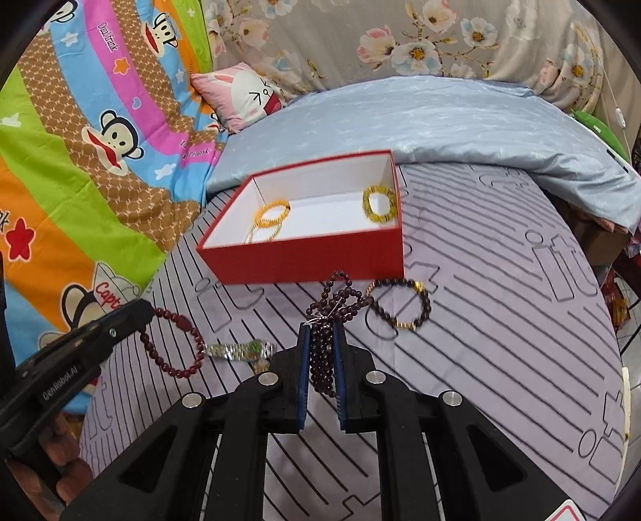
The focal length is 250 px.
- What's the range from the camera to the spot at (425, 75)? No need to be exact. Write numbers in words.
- seventy-eight centimetres
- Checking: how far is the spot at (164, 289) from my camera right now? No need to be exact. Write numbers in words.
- thirty-four centimetres
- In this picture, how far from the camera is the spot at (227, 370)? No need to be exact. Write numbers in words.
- twenty-three centimetres
